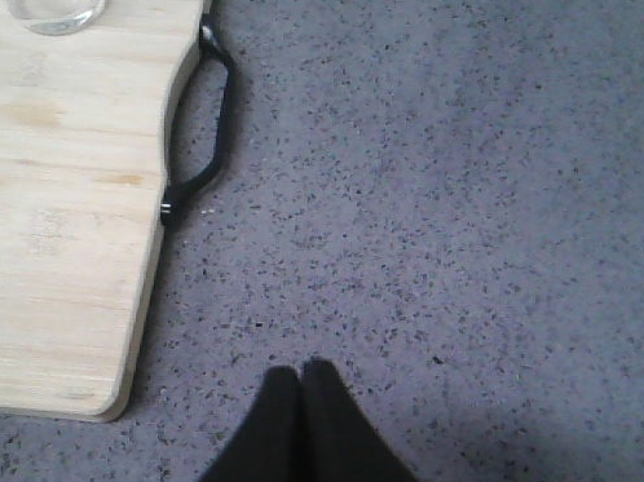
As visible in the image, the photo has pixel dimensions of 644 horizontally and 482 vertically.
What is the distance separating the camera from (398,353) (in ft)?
0.821

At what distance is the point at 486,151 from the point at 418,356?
10.5 cm

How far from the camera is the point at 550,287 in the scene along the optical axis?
0.876 feet

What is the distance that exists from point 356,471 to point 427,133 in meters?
0.241

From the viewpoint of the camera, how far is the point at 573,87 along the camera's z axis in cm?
31.6

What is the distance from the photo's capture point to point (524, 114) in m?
0.307

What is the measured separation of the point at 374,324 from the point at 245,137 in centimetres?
10.6

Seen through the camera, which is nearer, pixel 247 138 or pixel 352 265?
pixel 352 265

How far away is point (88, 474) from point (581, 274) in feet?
0.683

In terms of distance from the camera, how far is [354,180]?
0.936ft

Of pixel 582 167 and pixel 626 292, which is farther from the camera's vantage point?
pixel 582 167

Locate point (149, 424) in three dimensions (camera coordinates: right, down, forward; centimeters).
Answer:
(-6.3, 6.7, 23.2)

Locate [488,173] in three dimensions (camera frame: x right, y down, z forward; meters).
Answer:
(0.075, -0.031, 0.290)

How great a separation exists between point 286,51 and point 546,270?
163 mm

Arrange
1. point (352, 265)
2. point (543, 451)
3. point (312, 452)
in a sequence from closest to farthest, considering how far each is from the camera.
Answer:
point (312, 452) → point (543, 451) → point (352, 265)

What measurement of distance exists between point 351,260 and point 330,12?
0.142 meters

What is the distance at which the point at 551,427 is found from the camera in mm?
241

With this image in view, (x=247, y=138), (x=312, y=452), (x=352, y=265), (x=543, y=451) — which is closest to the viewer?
(x=312, y=452)

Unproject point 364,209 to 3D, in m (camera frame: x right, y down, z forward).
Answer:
(0.018, -0.014, 0.279)

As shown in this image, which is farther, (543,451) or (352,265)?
(352,265)

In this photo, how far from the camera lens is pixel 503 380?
0.814 feet

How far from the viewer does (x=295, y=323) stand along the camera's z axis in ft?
0.830

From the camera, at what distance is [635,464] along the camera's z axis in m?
0.237
